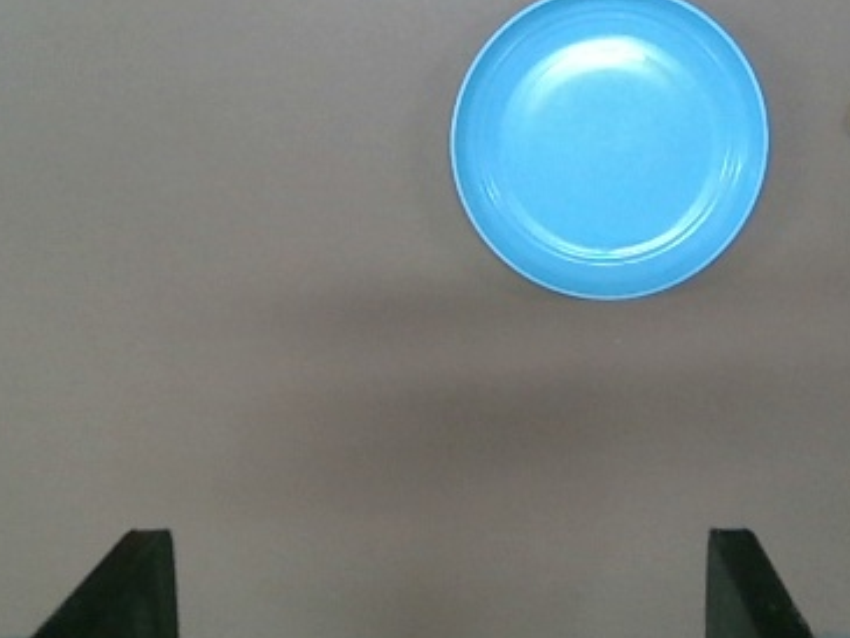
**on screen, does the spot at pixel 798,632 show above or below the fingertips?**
In the photo, the spot at pixel 798,632 is below the fingertips.

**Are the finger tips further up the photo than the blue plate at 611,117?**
No.

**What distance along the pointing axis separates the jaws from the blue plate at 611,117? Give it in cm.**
42.1 cm or so.

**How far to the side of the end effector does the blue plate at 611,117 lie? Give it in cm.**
Estimate: 8.0 cm right.

